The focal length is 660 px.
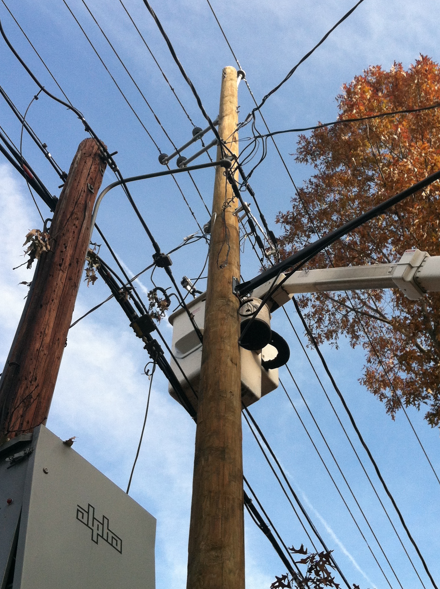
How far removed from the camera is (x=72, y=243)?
4949 millimetres

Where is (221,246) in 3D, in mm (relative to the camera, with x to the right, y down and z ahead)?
(18, -437, 5898)

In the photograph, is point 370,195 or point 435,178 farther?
point 370,195

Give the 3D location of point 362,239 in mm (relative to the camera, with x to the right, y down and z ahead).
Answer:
(2256, -864, 10305)

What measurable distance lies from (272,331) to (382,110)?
23.0 ft

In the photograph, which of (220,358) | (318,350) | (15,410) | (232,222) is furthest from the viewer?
(318,350)

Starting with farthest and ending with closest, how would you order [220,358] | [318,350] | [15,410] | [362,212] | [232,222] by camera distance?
[362,212] → [318,350] → [232,222] → [220,358] → [15,410]

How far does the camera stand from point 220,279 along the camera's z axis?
5.53 m

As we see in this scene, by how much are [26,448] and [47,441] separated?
0.11 m

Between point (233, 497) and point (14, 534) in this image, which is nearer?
point (14, 534)

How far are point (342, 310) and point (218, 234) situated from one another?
19.2 feet

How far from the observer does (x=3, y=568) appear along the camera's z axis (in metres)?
2.93

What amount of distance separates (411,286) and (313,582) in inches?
106

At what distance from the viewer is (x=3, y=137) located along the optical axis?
5.55 metres

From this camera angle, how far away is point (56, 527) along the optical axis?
3.14 meters

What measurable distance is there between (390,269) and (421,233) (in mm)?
3093

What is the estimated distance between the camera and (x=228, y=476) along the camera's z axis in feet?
13.3

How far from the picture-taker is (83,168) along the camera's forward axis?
5.57 m

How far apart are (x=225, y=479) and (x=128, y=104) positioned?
515cm

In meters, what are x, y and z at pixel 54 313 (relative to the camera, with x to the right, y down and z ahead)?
(-1.12, 0.13, 4.45)

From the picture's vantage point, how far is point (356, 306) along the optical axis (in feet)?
36.1

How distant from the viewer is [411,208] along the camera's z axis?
926 cm
